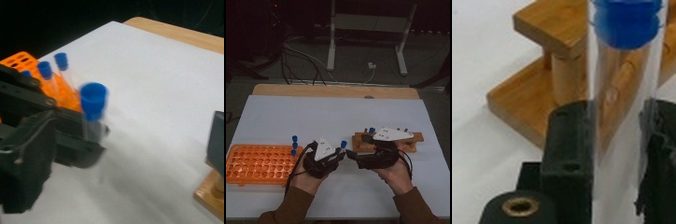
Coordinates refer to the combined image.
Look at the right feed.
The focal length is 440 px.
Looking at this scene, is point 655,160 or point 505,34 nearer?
point 655,160

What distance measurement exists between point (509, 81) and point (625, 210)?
0.19 meters

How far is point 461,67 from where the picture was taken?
0.30 m

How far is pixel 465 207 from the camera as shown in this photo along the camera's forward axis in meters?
0.23

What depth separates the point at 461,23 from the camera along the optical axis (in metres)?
0.34

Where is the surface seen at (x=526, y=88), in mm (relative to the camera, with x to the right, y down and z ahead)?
(-22, -14, 267)

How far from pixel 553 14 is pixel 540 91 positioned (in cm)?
7.5

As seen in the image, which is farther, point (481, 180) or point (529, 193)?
point (481, 180)

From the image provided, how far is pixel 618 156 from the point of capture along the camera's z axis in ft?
0.27

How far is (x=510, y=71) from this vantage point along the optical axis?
30.1 centimetres

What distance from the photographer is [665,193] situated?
0.08 m

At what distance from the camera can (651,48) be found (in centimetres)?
6.9

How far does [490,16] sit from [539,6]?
15.2cm

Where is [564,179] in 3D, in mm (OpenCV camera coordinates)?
(0, 11, 74)

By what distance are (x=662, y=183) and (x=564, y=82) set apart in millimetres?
144

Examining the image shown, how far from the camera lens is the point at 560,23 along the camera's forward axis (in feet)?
0.64

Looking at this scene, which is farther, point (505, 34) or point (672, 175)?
point (505, 34)
